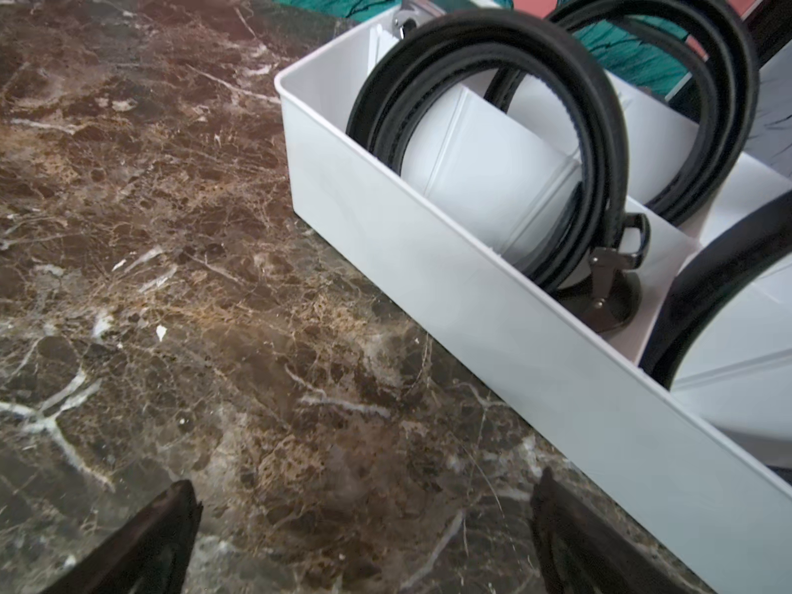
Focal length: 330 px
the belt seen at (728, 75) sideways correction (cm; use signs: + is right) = +17
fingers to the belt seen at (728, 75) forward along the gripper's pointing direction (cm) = 12
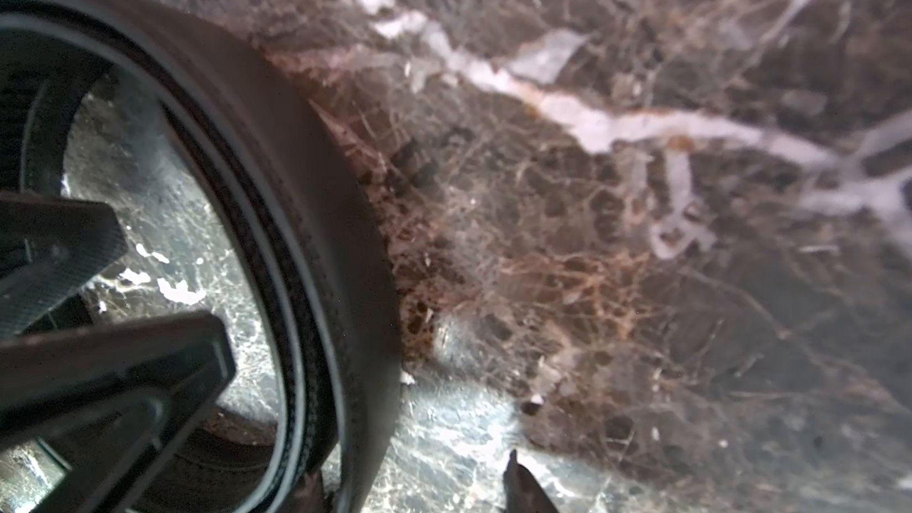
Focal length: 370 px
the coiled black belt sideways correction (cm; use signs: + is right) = -10
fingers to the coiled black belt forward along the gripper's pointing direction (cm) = 4
